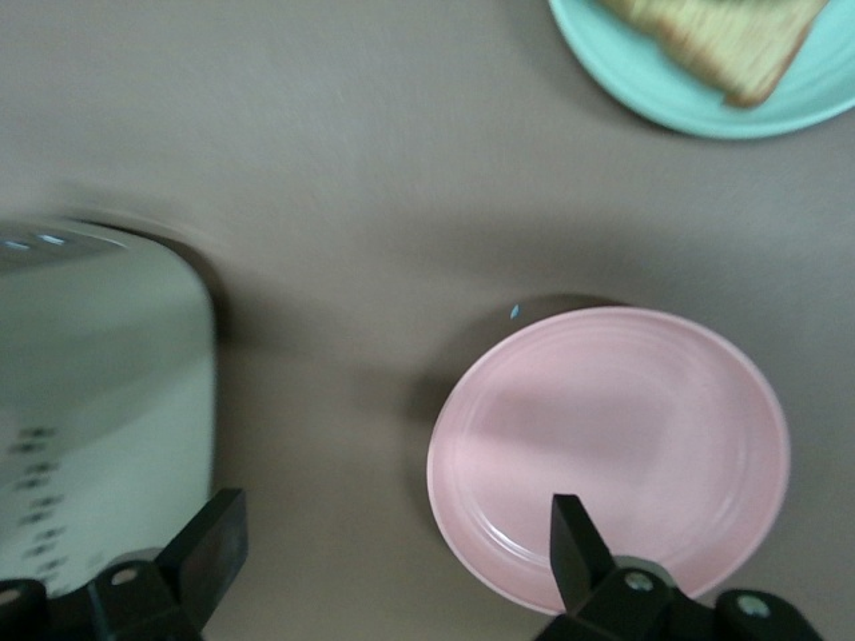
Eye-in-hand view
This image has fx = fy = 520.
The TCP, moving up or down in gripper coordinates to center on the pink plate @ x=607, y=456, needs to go 3.0 cm down.
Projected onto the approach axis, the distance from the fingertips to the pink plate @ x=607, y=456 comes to 15.0 cm.
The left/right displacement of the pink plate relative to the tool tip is 11.7 cm to the right.
